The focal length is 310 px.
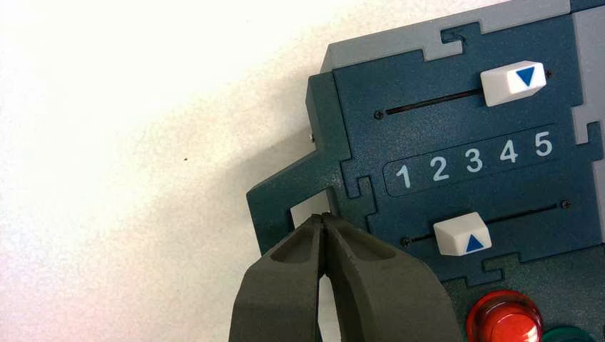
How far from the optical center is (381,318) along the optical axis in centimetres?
6.9

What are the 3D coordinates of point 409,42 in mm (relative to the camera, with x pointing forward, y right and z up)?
(129, 45, 54)

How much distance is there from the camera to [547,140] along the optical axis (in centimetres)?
13.3

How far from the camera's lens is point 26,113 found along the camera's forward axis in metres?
0.194

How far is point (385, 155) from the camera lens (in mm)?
133

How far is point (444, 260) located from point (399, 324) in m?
0.082

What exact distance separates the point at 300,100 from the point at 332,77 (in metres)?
0.066

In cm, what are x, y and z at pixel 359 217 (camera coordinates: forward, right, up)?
(13.6, 2.6, -2.0)

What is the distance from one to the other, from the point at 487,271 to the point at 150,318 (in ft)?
0.697

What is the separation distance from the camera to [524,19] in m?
0.127

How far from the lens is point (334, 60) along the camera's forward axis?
129mm

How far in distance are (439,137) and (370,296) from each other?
8.6cm

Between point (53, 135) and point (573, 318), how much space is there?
0.304 meters

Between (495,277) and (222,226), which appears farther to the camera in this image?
(222,226)

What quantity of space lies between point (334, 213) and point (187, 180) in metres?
0.107

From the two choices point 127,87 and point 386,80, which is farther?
point 127,87

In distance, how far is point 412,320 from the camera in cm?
6.9

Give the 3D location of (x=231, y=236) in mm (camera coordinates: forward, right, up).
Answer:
(206, -47, -43)

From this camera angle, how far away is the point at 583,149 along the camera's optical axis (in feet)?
0.436

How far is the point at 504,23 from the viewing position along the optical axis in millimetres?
127

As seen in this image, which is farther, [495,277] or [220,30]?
[220,30]
